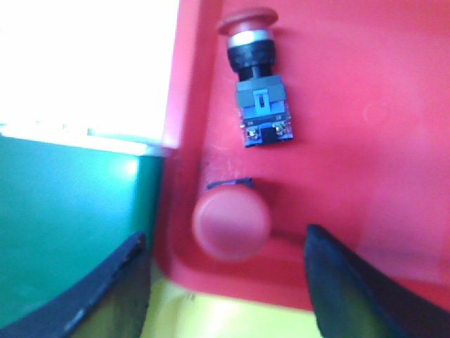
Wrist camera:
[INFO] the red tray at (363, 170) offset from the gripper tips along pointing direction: 12cm.
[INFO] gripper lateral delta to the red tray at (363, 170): 9cm to the right.
